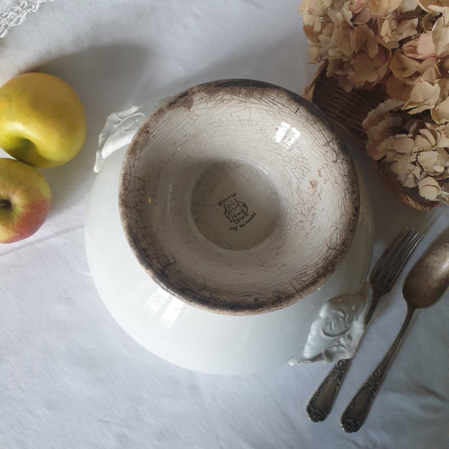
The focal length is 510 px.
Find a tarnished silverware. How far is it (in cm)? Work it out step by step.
Location: (380, 288)
Edge pixels: (312, 420), (410, 229)
Size in pixels = sqrt((410 - 312)^2 + (420 - 229)^2) = 215 px
Actual size: about 20.0 cm
Distance = focal length * actual size / size in pixels = 510 * 20.0 / 215 = 47.4 cm
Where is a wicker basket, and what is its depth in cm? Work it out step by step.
Location: (352, 122)
Edge pixels: (317, 71), (422, 210)
Size in pixels = sqrt((422 - 317)^2 + (210 - 71)^2) = 174 px
Actual size: about 16.3 cm
Distance = focal length * actual size / size in pixels = 510 * 16.3 / 174 = 47.8 cm
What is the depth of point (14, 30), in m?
0.471
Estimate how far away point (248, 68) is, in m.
0.498
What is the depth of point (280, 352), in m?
0.399
